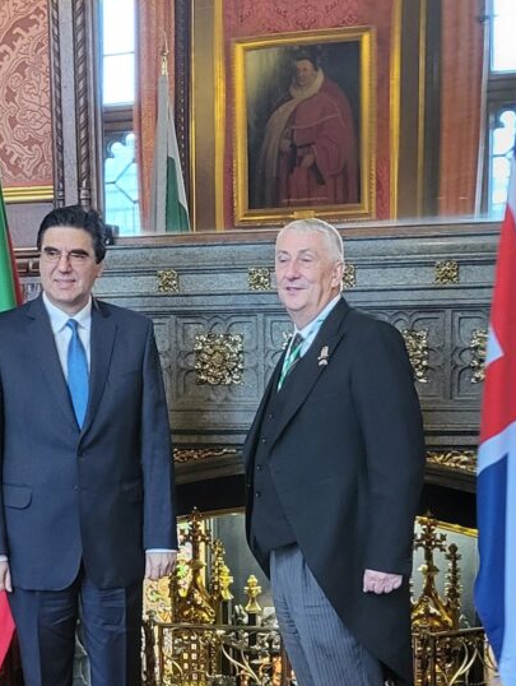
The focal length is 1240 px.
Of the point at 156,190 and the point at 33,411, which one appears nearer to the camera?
the point at 33,411

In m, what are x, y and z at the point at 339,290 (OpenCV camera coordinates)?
(0.20, -0.13, 3.12)

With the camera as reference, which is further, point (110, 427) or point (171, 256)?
point (171, 256)

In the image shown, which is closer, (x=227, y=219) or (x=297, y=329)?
(x=297, y=329)

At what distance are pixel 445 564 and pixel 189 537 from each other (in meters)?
0.94

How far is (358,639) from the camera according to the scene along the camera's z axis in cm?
300

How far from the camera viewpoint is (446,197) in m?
4.26

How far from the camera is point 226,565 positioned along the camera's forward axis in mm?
4641

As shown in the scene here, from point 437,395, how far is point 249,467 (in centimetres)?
113

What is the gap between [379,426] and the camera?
9.77 ft

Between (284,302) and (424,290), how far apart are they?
1.18 metres

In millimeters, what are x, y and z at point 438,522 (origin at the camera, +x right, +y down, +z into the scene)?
(640, 634, 4378)

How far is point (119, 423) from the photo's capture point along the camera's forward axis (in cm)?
332

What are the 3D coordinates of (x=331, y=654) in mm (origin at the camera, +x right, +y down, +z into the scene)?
(184, 776, 3054)

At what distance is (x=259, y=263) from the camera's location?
435 centimetres

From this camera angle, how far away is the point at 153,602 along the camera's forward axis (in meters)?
4.52

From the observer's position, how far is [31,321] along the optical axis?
3348 millimetres

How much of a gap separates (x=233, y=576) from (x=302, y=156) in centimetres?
160

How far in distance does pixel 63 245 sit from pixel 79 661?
1867mm

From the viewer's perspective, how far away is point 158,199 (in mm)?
4573

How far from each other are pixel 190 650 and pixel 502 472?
1389 millimetres
